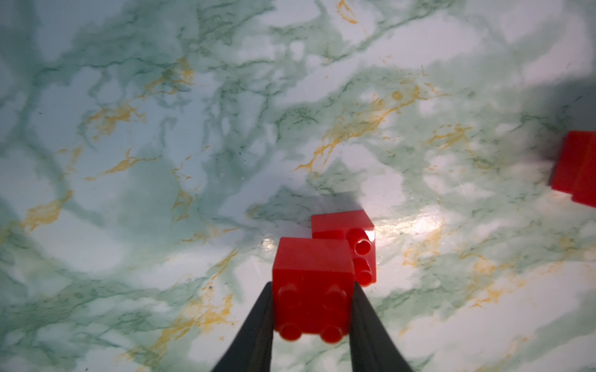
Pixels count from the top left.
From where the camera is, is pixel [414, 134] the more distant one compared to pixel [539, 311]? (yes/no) No
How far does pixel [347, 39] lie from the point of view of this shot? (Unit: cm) Roughly 10.3 cm.
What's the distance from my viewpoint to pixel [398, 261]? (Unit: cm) Its depth is about 13.0 cm.
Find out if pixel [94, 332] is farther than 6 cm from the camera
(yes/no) Yes
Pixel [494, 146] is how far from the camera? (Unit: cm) Approximately 11.7 cm.
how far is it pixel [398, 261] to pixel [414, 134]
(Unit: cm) Just about 7.3 cm.
